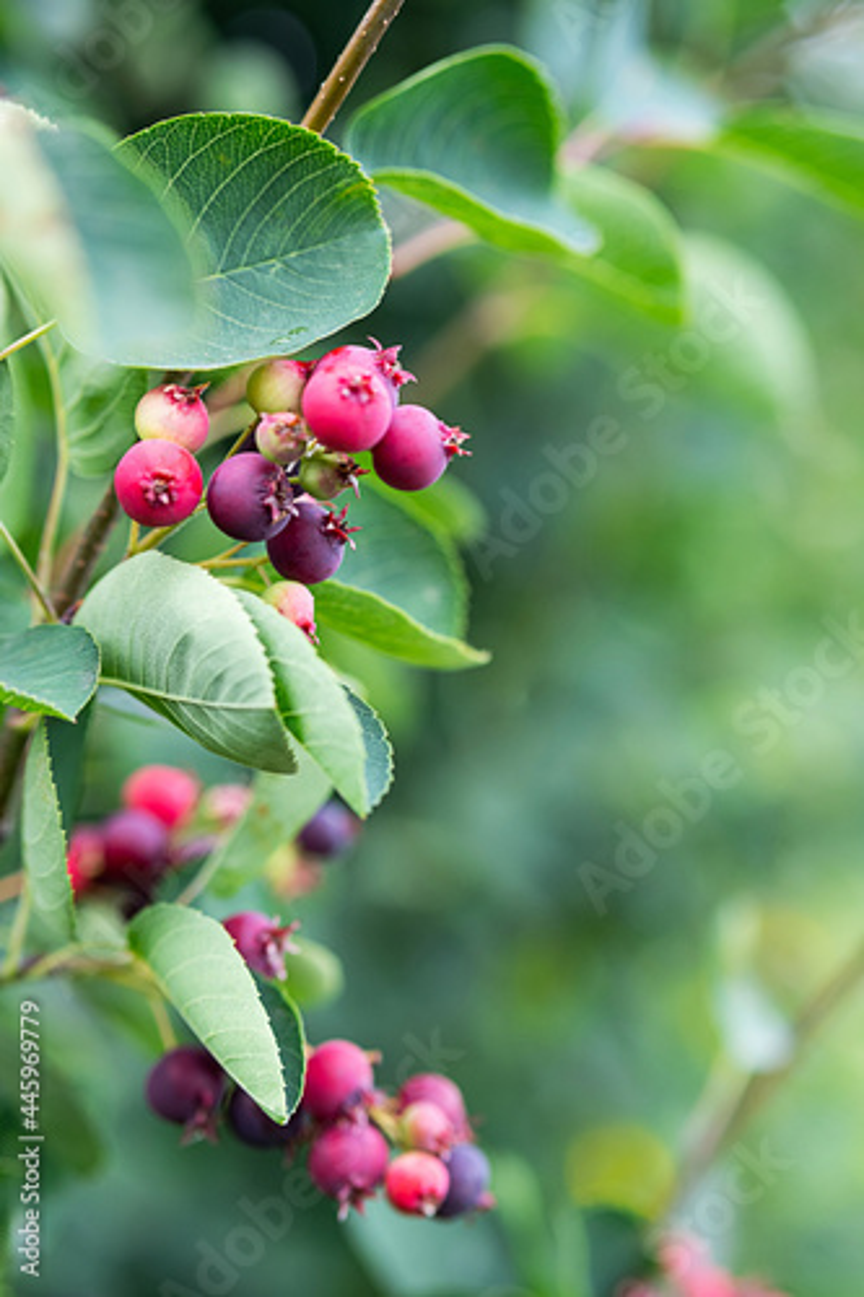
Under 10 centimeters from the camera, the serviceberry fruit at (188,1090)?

No

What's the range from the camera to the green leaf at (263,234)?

21.3 centimeters

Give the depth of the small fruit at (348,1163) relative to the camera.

24.6 centimeters

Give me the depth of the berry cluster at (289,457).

21.3 centimeters

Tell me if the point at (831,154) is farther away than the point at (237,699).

Yes

